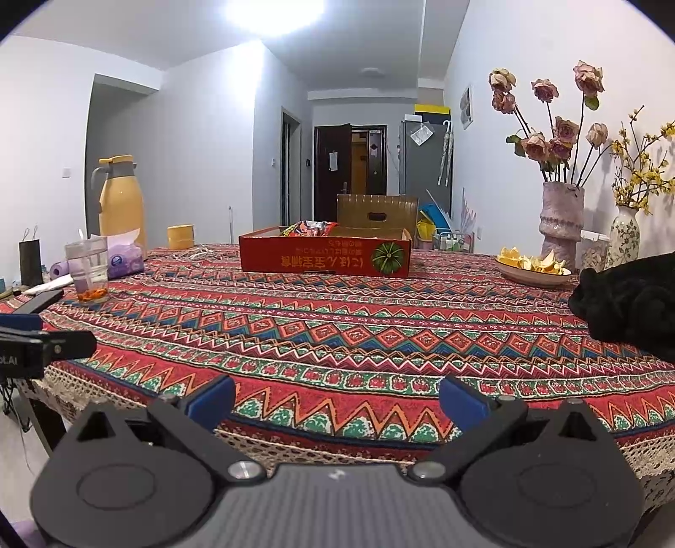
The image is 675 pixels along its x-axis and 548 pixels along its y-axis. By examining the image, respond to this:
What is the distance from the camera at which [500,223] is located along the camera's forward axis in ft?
5.046

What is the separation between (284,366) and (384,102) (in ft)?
17.164

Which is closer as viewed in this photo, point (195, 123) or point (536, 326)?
point (536, 326)

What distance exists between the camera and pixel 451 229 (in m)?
2.906

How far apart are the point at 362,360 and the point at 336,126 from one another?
16.995ft

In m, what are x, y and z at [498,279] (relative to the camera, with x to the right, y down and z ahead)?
(0.321, -0.051, 0.577)

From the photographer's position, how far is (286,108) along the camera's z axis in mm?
3468

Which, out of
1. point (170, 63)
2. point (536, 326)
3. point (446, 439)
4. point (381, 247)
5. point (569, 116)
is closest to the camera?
point (446, 439)

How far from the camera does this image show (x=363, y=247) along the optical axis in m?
0.555

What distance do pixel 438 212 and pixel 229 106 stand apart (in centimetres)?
239.9

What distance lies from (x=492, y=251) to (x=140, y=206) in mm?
1750

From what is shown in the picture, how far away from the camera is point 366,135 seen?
4.528 metres

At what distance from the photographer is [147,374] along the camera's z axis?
236 mm

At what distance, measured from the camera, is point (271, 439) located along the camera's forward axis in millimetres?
186

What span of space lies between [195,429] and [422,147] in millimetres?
3446

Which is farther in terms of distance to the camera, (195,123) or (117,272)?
(195,123)

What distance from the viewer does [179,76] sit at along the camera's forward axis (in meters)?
2.583

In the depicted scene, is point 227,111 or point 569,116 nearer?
point 569,116

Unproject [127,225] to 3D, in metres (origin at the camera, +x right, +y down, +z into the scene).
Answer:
(-0.573, -0.215, 0.691)

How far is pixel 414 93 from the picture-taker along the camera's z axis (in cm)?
397.5

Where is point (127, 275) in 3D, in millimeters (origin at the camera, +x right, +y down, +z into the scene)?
(-479, -65, 591)

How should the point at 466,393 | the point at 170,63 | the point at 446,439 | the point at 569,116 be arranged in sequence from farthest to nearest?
the point at 170,63 → the point at 569,116 → the point at 446,439 → the point at 466,393

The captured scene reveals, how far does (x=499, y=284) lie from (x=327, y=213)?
473.1 cm
